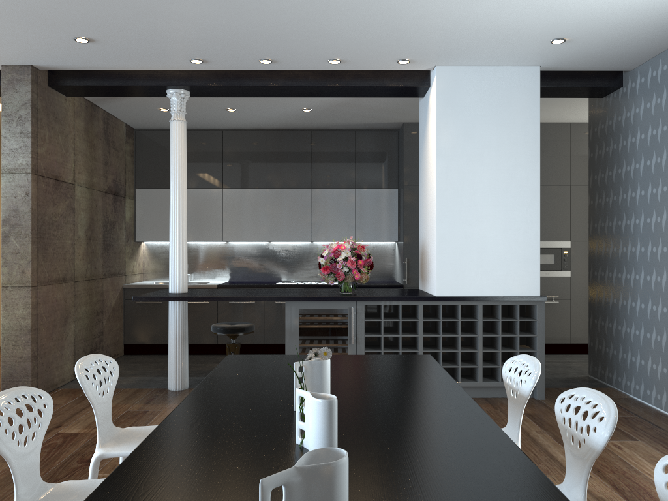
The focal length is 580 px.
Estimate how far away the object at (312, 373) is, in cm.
227.1
